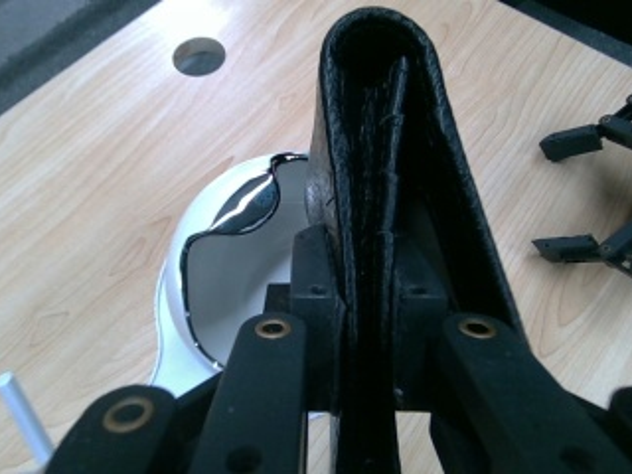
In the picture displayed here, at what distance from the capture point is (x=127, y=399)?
6.0cm

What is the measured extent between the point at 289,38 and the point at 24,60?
3.779 feet

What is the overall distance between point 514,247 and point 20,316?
365 mm

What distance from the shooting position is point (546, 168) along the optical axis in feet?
1.176

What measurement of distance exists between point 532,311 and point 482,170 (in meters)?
0.119

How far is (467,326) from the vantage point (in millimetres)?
73

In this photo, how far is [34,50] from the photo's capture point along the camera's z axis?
3.920ft

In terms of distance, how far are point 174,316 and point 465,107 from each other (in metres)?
0.306

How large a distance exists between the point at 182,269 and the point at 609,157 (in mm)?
359

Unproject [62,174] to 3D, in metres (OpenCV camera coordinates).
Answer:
(-0.208, -0.051, 0.343)

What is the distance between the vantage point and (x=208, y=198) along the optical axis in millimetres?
222

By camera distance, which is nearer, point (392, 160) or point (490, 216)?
point (392, 160)

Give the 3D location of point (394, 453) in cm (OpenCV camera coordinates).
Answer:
(1.5, 4.1, 8.1)

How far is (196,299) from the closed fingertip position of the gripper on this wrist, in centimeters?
15.4

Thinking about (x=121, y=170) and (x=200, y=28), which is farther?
(x=200, y=28)

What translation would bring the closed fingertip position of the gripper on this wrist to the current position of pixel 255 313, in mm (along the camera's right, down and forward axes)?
(-48, 44, 171)

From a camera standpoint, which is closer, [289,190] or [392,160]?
[392,160]

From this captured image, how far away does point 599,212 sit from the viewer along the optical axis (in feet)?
1.127

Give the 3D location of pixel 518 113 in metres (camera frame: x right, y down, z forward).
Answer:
(0.179, -0.109, 0.382)

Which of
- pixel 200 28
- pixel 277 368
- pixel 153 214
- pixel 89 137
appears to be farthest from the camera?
pixel 200 28

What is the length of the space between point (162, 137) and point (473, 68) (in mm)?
290

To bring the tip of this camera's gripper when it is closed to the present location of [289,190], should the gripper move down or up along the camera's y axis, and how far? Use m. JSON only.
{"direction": "up", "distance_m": 0.033}

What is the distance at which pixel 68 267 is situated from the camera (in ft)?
1.020

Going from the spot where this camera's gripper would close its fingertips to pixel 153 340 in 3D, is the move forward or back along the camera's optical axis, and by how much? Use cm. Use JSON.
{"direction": "forward", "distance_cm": 17.9}

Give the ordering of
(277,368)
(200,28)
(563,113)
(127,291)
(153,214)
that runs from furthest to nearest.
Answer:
(200,28), (563,113), (153,214), (127,291), (277,368)

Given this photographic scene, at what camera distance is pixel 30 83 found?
1150mm

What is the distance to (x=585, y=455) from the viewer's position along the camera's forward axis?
0.049m
